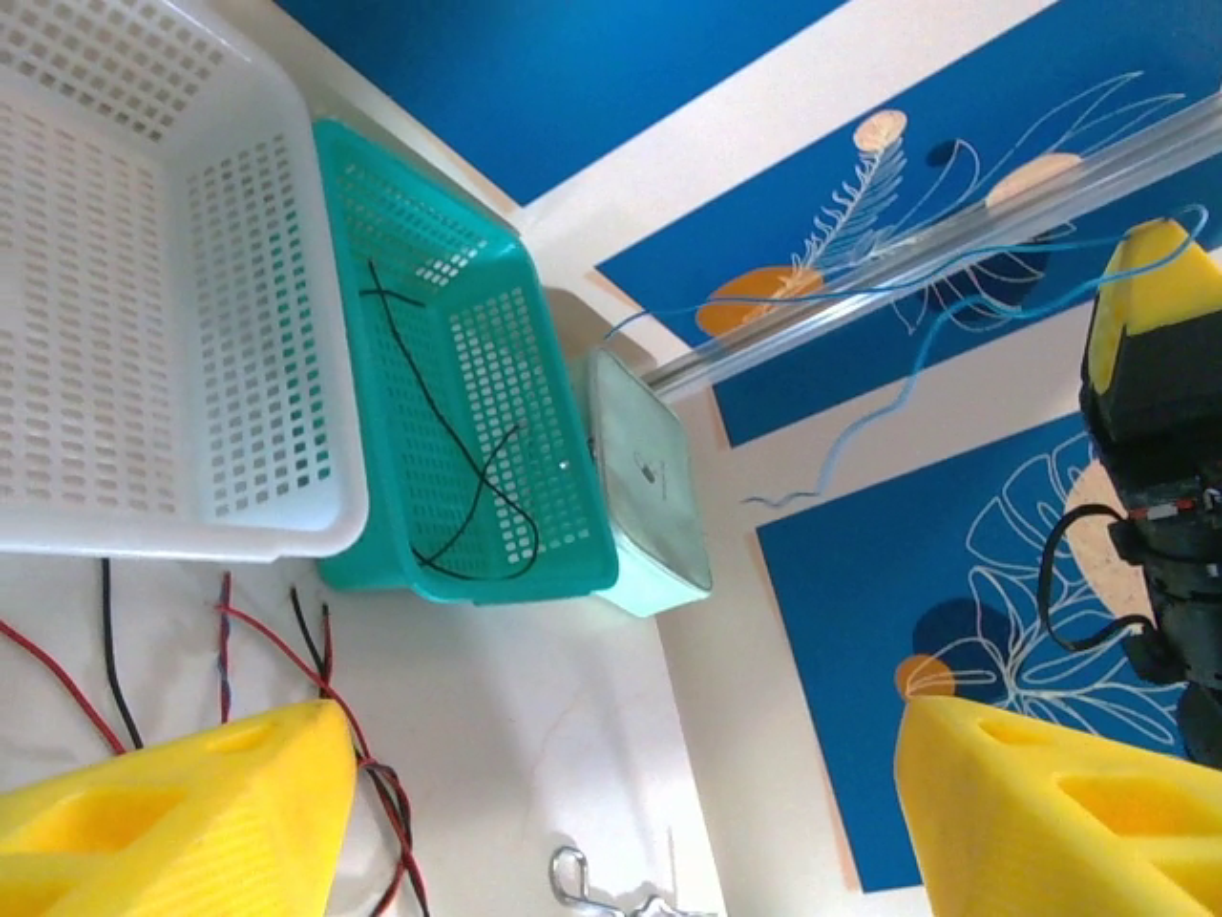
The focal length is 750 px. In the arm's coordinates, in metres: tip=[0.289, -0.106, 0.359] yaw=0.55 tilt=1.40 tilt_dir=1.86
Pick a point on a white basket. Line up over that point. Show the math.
White basket: pixel (180, 405)
Spot straight below the gripper: left of the picture
Gap right in the picture ~ 0.016 m
Gap up in the picture ~ 0.301 m
Picture right, in the arm's axes = (cos(yaw), sin(yaw)) = (cos(0.55), sin(0.55)) = (0.853, 0.523)
Picture up, in the arm's axes = (-sin(yaw), cos(yaw)) = (-0.523, 0.853)
Move = gap right * picture right + gap up * picture up = 0.016 * (0.853, 0.523) + 0.301 * (-0.523, 0.853) = (-0.144, 0.265) m
Target = tip + move = (0.289, -0.106) + (-0.144, 0.265) = (0.145, 0.159) m
Distance to move = sqrt((-0.144)**2 + 0.265**2) = 0.302 m
Lined up before moving (within 0.02 m)? 0.302 >= 0.02, so no
